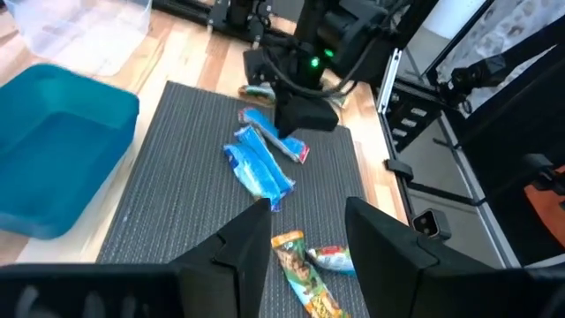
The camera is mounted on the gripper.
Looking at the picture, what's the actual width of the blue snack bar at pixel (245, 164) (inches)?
1.7 inches
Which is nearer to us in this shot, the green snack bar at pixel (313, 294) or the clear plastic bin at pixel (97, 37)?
the green snack bar
